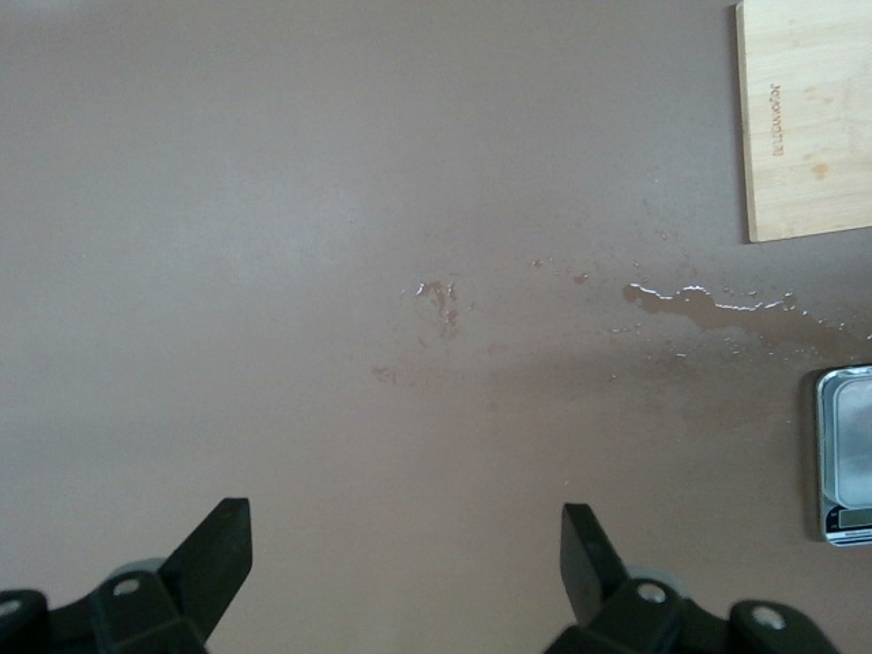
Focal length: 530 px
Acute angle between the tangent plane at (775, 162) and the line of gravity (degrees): 87°
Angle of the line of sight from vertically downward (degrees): 8°
